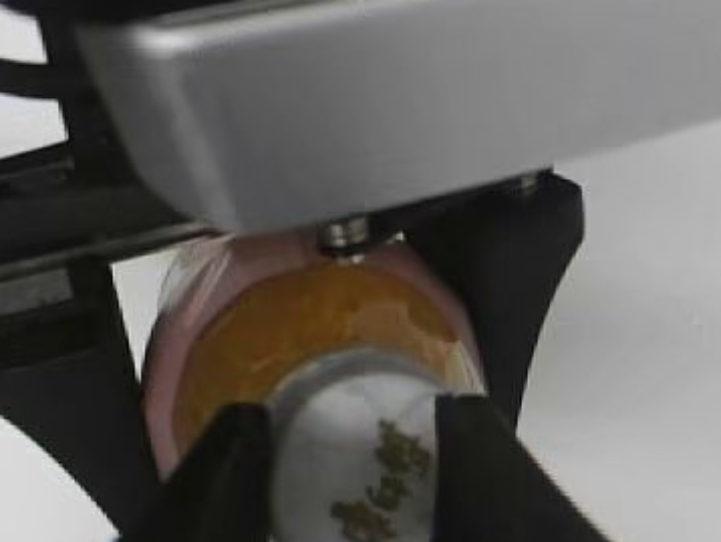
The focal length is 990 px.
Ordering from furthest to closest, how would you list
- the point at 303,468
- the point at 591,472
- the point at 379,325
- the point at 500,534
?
the point at 591,472 → the point at 379,325 → the point at 303,468 → the point at 500,534

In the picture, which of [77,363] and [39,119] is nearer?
[77,363]

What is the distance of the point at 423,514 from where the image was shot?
11.5 centimetres

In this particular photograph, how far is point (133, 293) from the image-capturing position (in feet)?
1.068

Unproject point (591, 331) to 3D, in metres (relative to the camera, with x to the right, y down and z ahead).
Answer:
(0.083, 0.022, 0.354)

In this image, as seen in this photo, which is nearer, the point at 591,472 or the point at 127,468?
the point at 127,468

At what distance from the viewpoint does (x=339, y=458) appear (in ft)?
0.375

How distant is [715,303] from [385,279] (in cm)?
24.6

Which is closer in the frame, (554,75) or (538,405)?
(554,75)

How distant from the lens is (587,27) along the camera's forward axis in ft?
0.312

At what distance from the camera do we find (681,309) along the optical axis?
35.7cm

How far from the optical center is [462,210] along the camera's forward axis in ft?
0.514

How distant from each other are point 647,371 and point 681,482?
0.045 m

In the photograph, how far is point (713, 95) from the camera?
0.107 meters

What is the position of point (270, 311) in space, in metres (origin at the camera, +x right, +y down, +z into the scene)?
(-0.013, 0.006, 0.143)

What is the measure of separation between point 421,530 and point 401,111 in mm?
50

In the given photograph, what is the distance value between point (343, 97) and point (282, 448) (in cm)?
4.4

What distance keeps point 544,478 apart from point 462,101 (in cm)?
3.8

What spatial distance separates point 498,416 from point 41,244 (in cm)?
7.3

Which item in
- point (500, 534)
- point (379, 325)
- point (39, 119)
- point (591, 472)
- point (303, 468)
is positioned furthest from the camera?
point (591, 472)

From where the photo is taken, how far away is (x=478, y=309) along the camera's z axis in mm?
157

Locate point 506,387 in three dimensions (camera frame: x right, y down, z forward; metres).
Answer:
(0.024, 0.019, 0.160)

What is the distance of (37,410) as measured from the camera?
0.142m
